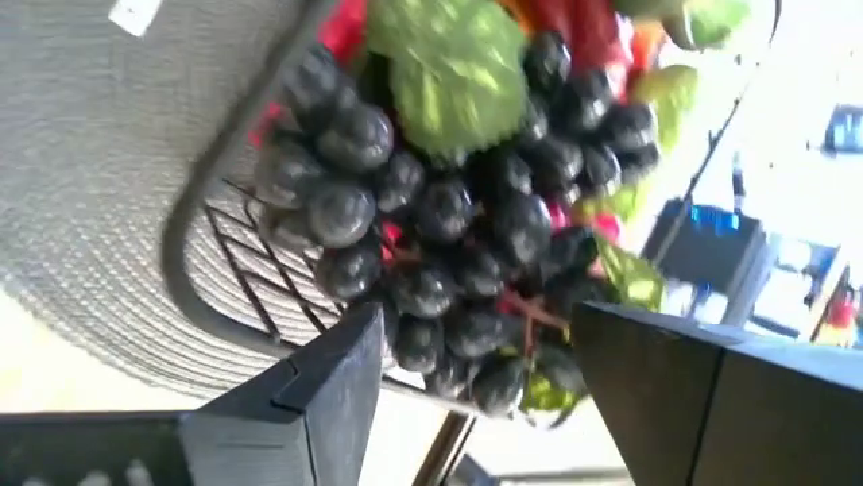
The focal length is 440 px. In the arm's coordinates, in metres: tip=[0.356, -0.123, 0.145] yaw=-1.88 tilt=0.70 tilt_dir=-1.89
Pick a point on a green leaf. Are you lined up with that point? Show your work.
Green leaf: pixel (445, 68)
Spot straight below the gripper: (405, 276)
Error right in the picture ≈ 0.017 m
Error up in the picture ≈ 0.059 m
Picture right, in the arm's axes = (cos(yaw), sin(yaw)) = (cos(-1.88), sin(-1.88)) = (-0.304, -0.953)
Picture up, in the arm's axes = (-sin(yaw), cos(yaw)) = (0.953, -0.304)
Move = error right · picture right + error up · picture up = 0.017 · (-0.304, -0.953) + 0.059 · (0.953, -0.304) = (0.051, -0.034) m
New position = tip + move = (0.356, -0.123) + (0.051, -0.034) = (0.407, -0.157) m
Length of the move = √(0.051² + (-0.034)²) = 0.061 m
Lined up (within 0.02 m)? 0.061 ≥ 0.02, so no
